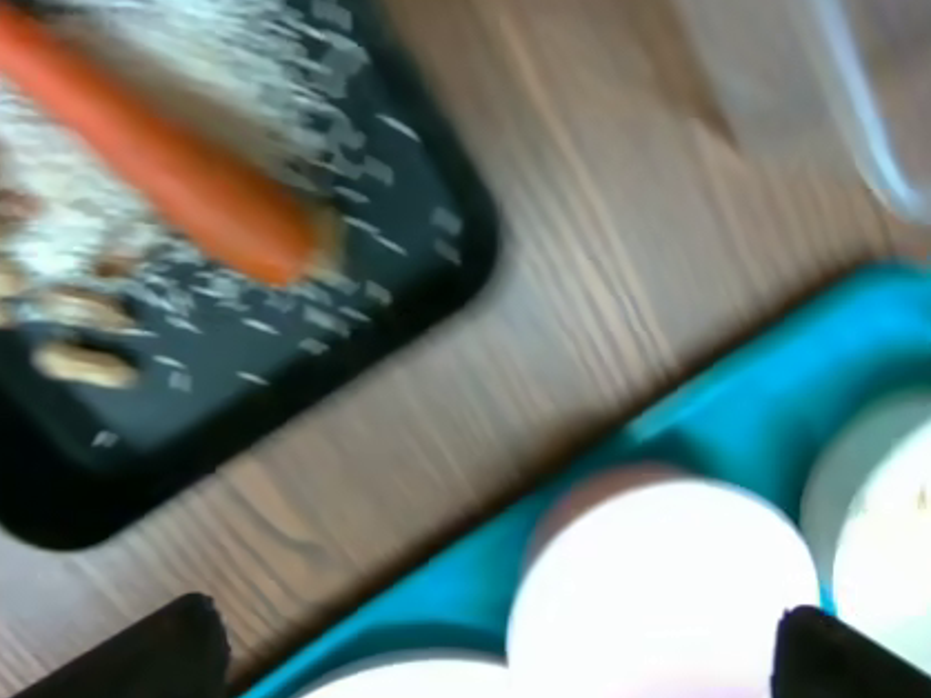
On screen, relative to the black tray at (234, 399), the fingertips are lower.
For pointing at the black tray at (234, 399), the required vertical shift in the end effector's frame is down.
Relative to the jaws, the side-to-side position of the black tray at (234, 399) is 9.7 centimeters left.
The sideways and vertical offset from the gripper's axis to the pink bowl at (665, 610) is 6.3 centimeters right and 12.9 centimeters down.
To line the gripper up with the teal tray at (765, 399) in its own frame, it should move 10.9 centimeters right and 6.7 centimeters down.
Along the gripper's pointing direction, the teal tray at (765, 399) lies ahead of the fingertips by 19.3 centimeters.
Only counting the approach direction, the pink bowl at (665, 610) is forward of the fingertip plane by 13.8 centimeters.
